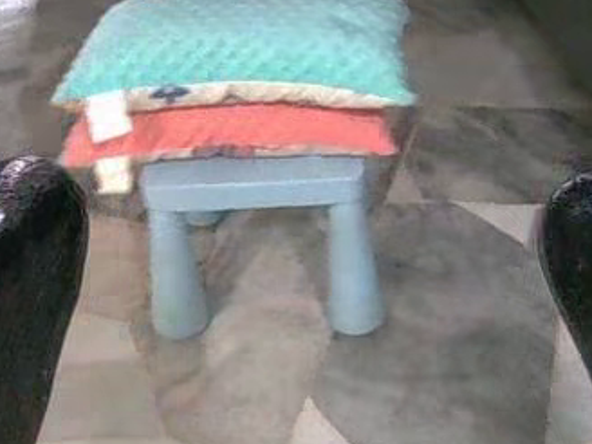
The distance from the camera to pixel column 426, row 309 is 1.18 meters.
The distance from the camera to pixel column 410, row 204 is 1.36 meters.
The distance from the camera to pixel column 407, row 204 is 1.36 meters.
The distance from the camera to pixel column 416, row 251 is 1.27 meters.
